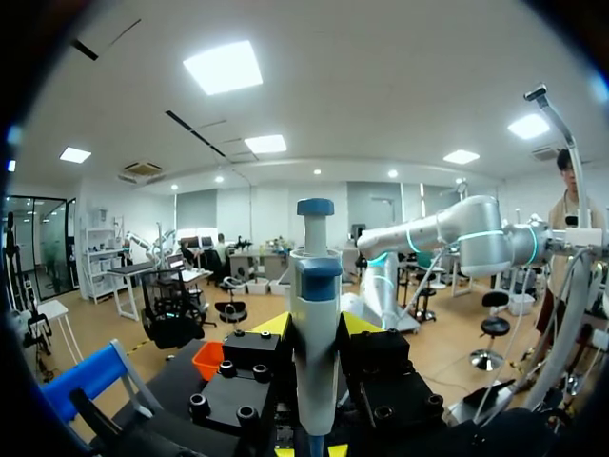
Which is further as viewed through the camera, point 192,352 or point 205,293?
point 205,293

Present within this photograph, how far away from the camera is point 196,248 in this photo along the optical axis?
16.816ft

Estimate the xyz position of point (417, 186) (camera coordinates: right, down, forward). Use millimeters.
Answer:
(3165, -1607, 5494)

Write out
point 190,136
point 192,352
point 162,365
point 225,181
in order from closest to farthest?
point 192,352 → point 162,365 → point 190,136 → point 225,181

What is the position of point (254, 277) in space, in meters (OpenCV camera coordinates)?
(-1.242, 0.816, 4.049)

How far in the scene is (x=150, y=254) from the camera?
2.09m

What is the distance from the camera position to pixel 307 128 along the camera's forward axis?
2559mm

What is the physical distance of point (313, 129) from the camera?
8.613ft

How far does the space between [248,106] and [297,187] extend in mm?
3482

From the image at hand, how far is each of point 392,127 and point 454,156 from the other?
1824 millimetres

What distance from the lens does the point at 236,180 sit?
4660 millimetres

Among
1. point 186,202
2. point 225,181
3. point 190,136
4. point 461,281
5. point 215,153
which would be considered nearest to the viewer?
point 190,136

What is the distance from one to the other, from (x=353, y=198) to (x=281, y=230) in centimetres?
216.8

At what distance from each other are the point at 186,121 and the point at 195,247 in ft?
14.05

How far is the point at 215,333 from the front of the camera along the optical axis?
2117mm

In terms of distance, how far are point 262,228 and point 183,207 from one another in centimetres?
277.2

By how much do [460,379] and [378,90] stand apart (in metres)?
2.84

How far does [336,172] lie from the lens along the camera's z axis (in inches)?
179.91

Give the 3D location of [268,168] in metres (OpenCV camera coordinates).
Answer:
(-0.957, -1.471, 4.034)

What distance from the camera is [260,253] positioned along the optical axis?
13.244 feet

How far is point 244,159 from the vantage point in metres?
3.59

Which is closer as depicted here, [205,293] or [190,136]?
[190,136]

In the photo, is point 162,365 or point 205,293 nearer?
point 162,365
